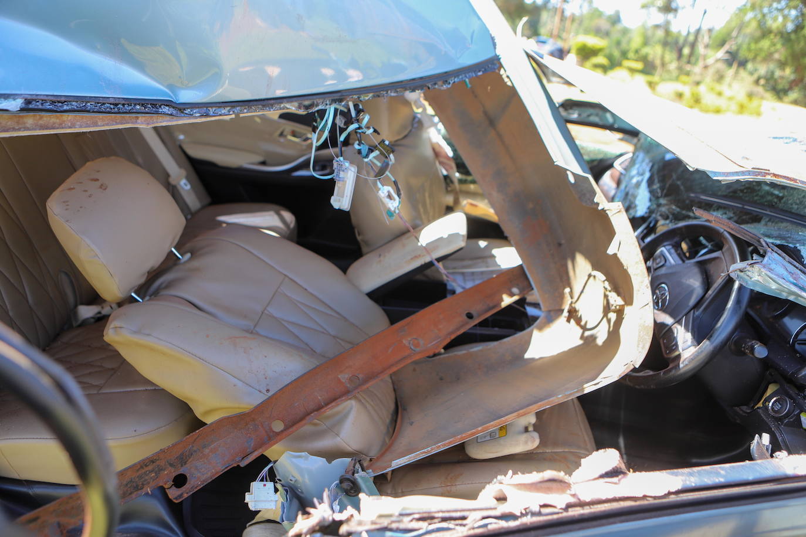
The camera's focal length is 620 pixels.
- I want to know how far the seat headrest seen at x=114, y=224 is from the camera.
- approx. 3.8 feet
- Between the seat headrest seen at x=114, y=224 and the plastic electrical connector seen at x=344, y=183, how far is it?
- approx. 1.5 feet
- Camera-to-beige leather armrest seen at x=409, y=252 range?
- approx. 5.1 feet
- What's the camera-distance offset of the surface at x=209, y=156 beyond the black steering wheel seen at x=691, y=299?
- approx. 2.4 feet
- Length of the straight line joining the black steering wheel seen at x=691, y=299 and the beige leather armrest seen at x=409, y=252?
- approx. 2.1 feet
